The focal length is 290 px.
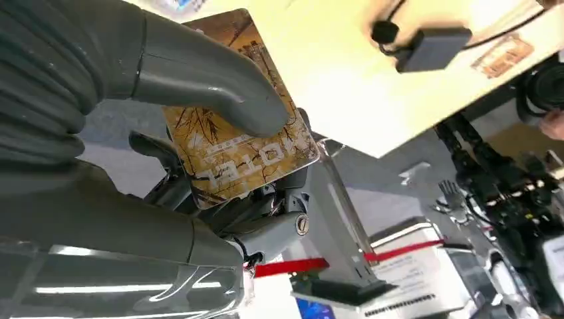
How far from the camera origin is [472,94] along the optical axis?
0.48m

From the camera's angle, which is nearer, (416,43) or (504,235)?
(416,43)

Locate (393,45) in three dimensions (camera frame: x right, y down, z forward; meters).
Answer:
(0.123, -0.129, 0.317)

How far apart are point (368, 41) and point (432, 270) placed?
25.152ft

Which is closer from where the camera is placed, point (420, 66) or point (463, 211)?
point (420, 66)

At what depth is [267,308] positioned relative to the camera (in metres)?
3.29

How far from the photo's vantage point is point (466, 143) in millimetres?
2015

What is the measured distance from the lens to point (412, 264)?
6941mm

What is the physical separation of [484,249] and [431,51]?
174.7 cm

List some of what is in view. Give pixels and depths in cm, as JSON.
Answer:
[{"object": "small black box", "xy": [432, 49], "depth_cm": 32.3}]

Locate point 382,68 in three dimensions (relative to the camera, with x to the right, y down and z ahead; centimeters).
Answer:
(12.3, -11.5, 35.2)

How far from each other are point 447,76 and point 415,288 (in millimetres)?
7721

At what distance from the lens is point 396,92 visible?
1.337 feet

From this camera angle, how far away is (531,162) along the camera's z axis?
6.035 ft

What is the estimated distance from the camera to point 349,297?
1127 millimetres

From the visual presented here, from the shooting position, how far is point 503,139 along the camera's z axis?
245.1 cm

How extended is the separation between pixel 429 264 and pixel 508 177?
582.7 centimetres
